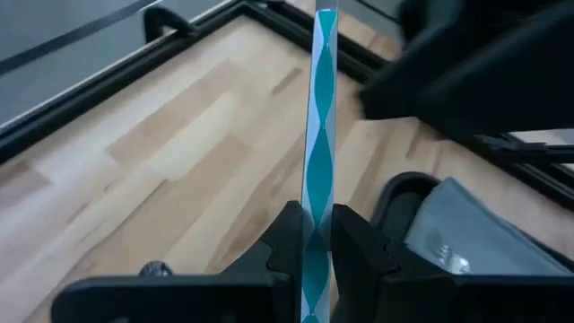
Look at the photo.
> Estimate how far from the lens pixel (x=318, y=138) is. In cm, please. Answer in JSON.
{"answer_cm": 9}
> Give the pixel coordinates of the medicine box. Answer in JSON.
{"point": null}
